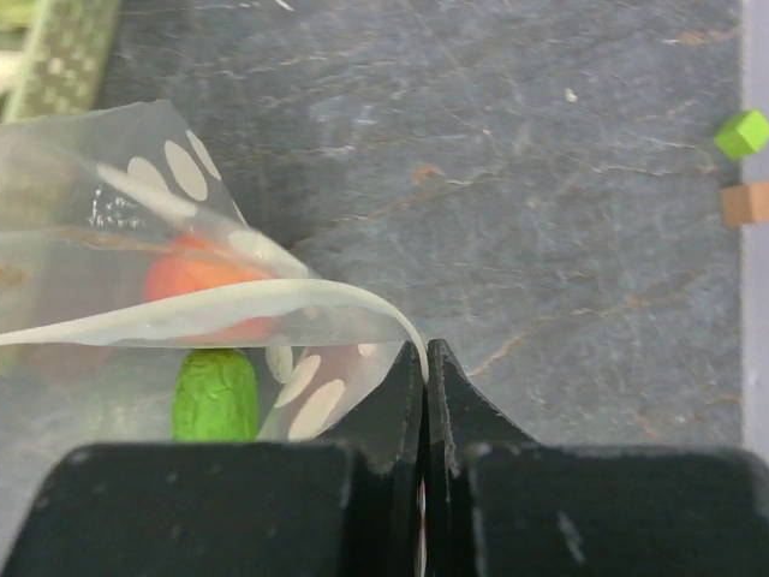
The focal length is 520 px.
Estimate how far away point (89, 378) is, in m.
0.308
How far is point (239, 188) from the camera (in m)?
0.326
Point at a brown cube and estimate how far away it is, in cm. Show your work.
Position in the image: (753, 202)
Edges: (751, 182), (757, 222)
Apparent size = sqrt((757 - 751)^2 + (222 - 182)^2) = 40 px
Actual size: about 3.0 cm
Distance from the camera = focal length * actual size / apparent size = 520 * 3.0 / 40 = 39.0 cm
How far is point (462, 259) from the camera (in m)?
0.359
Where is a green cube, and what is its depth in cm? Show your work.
Position in the image: (745, 132)
Edges: (734, 115), (753, 154)
Apparent size = sqrt((753 - 734)^2 + (154 - 115)^2) = 43 px
Actual size: about 3.3 cm
Distance from the camera = focal length * actual size / apparent size = 520 * 3.3 / 43 = 39.9 cm
